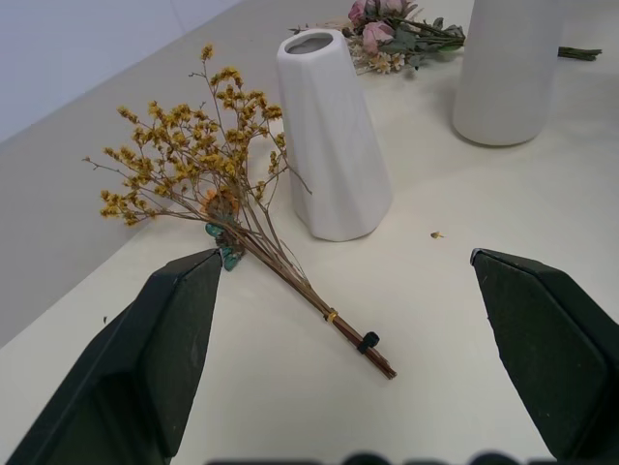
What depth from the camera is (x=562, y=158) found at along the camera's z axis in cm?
32.1

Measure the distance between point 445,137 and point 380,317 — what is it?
0.21m

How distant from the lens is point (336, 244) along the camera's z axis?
312 millimetres

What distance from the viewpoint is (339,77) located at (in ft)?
0.75

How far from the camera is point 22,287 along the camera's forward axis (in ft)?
1.17

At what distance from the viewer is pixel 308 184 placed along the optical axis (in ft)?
0.89

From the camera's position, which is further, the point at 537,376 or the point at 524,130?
the point at 524,130

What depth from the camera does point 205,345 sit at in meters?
0.09

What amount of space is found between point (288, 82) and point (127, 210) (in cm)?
18.0

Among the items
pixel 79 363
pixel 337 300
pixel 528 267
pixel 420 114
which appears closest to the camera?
pixel 79 363

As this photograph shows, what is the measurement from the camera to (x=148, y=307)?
0.227 feet

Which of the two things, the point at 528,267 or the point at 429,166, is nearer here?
the point at 528,267

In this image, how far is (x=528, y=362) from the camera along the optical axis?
79 mm

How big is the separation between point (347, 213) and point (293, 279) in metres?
0.06

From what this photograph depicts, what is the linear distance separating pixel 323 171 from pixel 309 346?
0.12 meters

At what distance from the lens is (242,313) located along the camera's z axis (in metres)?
0.29

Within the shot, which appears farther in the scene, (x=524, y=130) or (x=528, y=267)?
(x=524, y=130)

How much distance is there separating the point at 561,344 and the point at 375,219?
0.24 m

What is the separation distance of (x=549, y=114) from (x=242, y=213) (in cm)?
30.6

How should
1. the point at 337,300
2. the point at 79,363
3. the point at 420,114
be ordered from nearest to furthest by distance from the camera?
1. the point at 79,363
2. the point at 337,300
3. the point at 420,114

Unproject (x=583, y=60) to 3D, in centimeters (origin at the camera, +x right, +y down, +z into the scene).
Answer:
(29.5, -18.6, 40.3)

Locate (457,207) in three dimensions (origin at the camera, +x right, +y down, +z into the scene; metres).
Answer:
(0.122, -0.021, 0.311)

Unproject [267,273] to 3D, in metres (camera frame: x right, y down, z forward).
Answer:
(-0.033, 0.032, 0.307)
